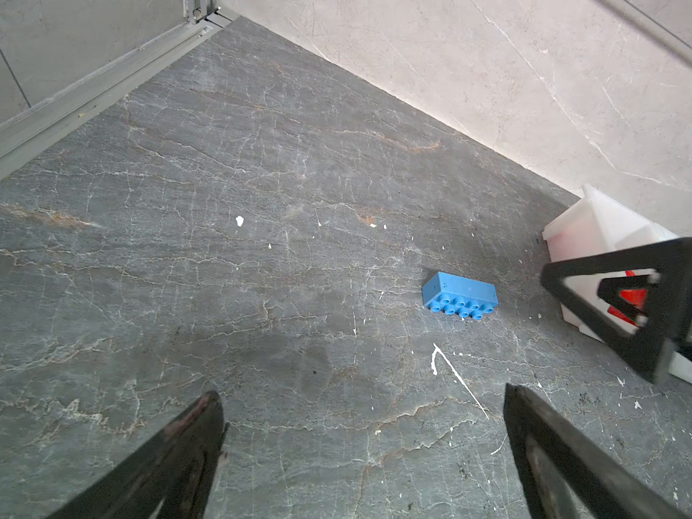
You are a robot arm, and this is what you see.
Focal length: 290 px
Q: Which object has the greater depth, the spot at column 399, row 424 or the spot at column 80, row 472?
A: spot at column 399, row 424
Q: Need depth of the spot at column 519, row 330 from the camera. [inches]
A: 11.8
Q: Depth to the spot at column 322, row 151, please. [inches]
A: 13.4
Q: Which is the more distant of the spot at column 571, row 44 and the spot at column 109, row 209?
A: spot at column 571, row 44
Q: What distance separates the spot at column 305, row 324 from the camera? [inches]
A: 9.2
